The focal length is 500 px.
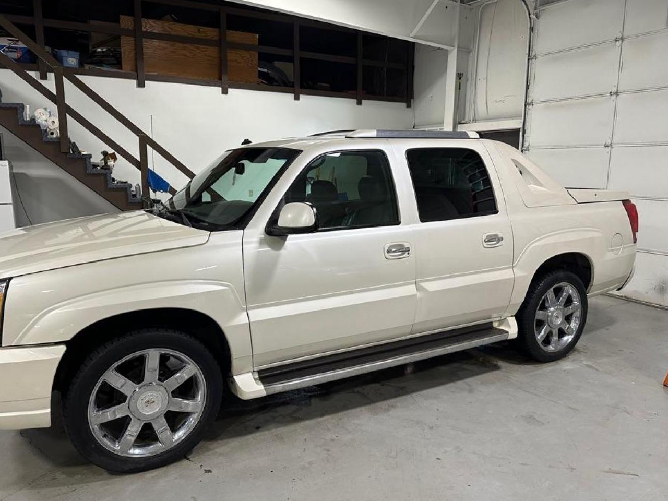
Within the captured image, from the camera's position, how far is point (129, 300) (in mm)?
2423

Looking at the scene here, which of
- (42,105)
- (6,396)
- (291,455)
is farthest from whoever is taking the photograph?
(42,105)

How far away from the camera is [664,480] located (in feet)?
8.72

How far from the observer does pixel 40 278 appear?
7.49 ft

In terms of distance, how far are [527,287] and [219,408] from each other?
2427 millimetres

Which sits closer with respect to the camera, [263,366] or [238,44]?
[263,366]

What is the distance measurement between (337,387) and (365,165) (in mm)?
1646

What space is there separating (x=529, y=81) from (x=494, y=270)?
18.1ft

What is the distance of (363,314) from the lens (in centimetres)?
308

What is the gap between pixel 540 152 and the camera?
7.94 meters

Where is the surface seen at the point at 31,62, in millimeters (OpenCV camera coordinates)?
(-4541, -2818, 7581)

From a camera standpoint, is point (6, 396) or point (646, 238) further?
point (646, 238)

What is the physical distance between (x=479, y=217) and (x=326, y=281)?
4.28 ft

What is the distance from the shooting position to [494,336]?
3.70 meters

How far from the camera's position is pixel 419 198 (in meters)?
3.29

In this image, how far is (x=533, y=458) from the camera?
283 centimetres

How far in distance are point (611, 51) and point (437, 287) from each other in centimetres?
547

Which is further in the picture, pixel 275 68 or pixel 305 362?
pixel 275 68

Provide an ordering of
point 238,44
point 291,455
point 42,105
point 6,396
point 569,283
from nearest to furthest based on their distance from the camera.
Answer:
point 6,396
point 291,455
point 569,283
point 42,105
point 238,44

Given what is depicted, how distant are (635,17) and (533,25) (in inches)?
62.9

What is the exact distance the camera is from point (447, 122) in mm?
9674

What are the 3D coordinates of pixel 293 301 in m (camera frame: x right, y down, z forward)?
(-0.23, 0.29, 2.85)

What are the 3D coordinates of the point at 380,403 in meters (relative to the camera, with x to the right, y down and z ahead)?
(0.32, 1.06, 3.48)
